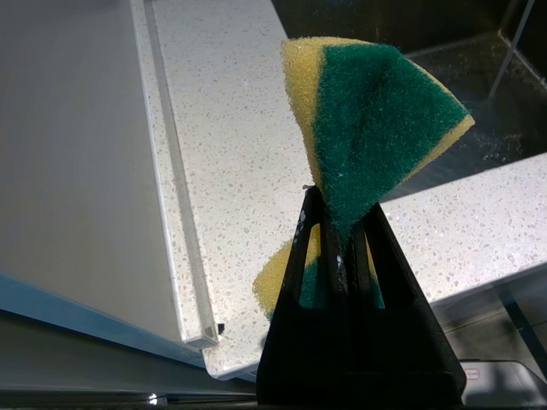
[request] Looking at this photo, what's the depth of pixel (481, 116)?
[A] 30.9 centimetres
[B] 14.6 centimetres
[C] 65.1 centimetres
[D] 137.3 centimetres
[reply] [C] 65.1 centimetres
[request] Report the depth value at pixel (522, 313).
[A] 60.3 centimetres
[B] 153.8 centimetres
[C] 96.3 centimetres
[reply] [C] 96.3 centimetres
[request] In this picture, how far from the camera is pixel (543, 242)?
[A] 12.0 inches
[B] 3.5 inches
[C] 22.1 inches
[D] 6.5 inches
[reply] [A] 12.0 inches
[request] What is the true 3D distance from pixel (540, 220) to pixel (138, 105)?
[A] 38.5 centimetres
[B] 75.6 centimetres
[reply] [A] 38.5 centimetres
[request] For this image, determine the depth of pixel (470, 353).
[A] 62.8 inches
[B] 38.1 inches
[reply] [B] 38.1 inches
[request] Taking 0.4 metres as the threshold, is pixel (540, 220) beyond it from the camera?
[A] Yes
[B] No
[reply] [B] No
